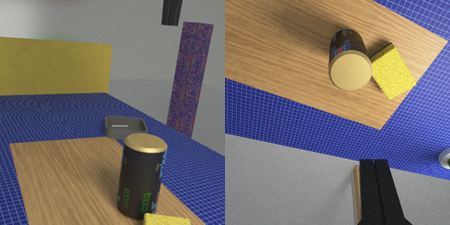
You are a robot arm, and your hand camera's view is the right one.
Operator: Please tell me the depth of the can at (348, 61) as seen from the camera. Measure in mm. Just the number.
Robot: 270
Operator: Find the depth of the sponge at (391, 71). Measure in mm. Just the number.
Robot: 380
Operator: Tell me the distance between the camera and the point at (355, 170). Measure in mm. Just the number.
Robot: 1769
Operator: Give an estimate of the distance between the point at (272, 190) and the can at (348, 61). Measure in mm. Just the number.
Robot: 2117
Operator: distance between the point at (298, 81) and the sponge at (391, 71) (mm)? Just the number.
Robot: 199
